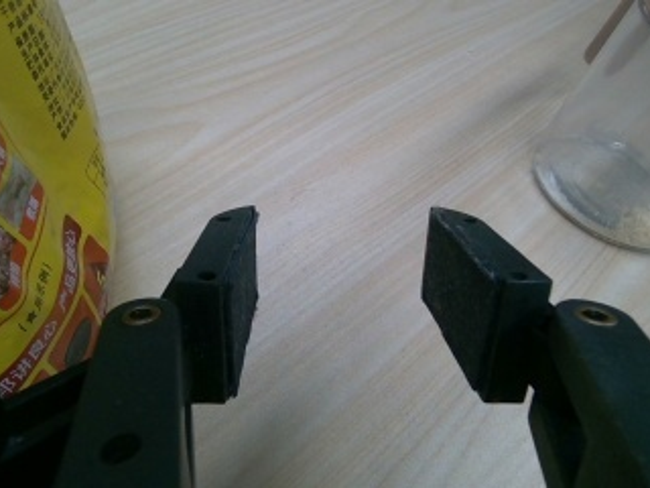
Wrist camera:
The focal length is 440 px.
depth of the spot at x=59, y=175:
10 centimeters.
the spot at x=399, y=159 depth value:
21 centimeters.
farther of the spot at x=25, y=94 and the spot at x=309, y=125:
The spot at x=309, y=125.
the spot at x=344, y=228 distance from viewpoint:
18 centimeters.
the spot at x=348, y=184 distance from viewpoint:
19 centimeters.
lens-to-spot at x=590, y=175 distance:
19 centimeters.
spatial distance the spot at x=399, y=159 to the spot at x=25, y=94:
15 centimeters.
